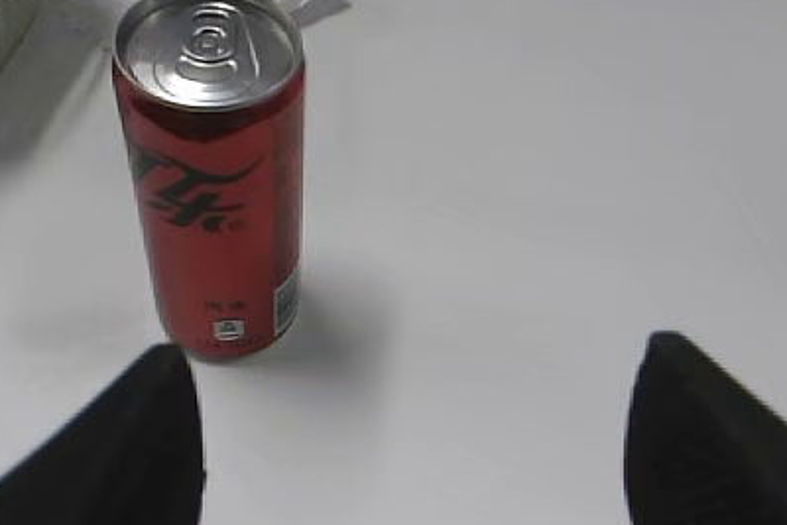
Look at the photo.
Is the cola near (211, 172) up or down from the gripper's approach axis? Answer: Down
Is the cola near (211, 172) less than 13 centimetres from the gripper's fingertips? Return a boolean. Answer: False
